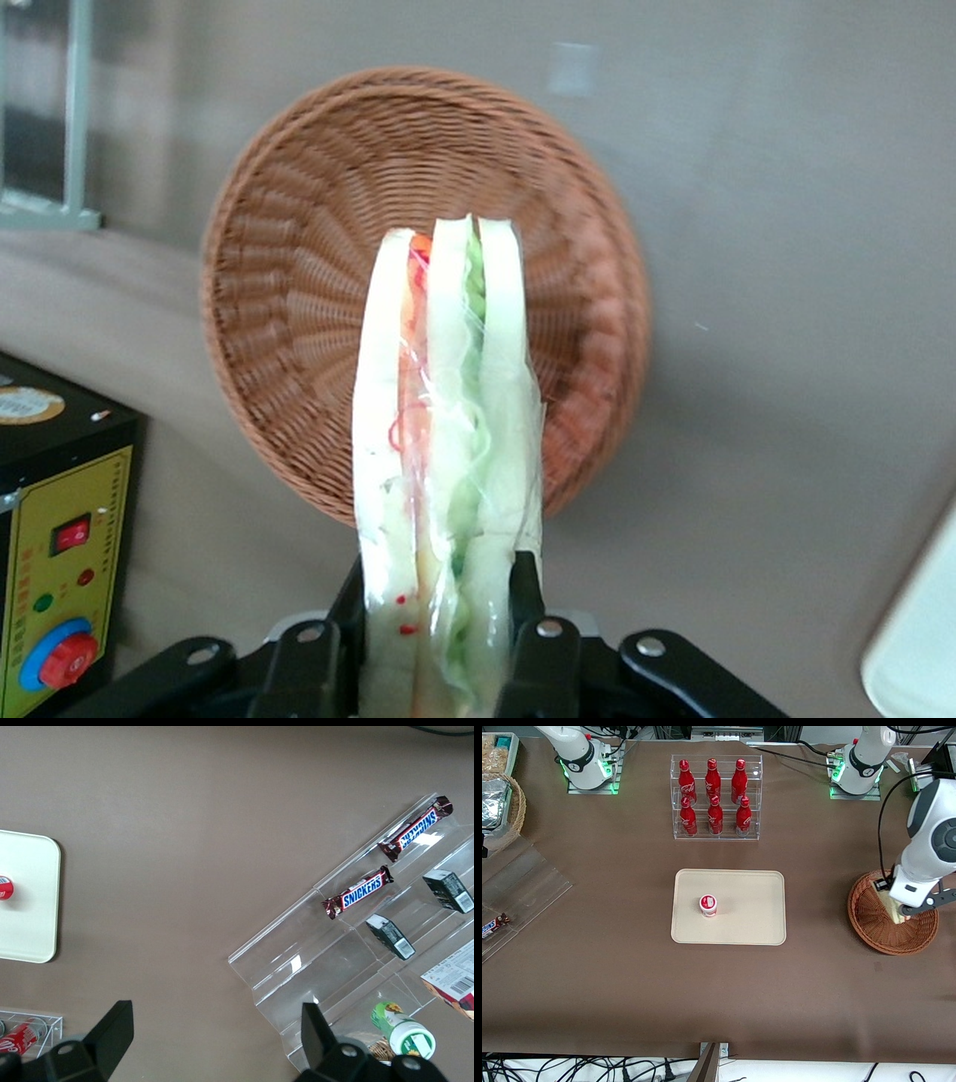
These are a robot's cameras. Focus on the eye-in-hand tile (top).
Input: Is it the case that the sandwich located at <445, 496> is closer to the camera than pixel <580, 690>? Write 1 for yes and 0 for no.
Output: 0
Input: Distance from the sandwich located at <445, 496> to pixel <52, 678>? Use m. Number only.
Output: 0.577
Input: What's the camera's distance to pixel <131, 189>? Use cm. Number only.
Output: 45.4
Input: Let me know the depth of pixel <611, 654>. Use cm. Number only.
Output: 10.5
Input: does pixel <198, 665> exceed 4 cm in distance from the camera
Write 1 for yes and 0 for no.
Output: 1
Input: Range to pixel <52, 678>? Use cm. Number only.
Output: 50.4
